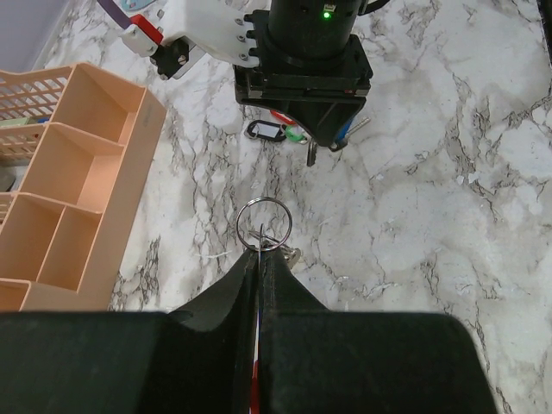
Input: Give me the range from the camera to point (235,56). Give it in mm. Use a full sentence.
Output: The range from the camera to point (235,56) is 215 mm.
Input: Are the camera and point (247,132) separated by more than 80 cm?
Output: Nope.
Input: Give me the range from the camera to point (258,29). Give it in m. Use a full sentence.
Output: From the lens, point (258,29) is about 0.233 m away.
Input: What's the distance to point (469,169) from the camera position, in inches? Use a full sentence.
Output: In this image, the depth of point (469,169) is roughly 11.5 in.
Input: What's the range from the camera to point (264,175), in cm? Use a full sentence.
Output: Relative to the camera, point (264,175) sits at a depth of 35.1 cm.
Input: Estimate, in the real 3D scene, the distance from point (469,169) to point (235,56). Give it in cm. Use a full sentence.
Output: The actual distance between point (469,169) and point (235,56) is close to 21.8 cm.
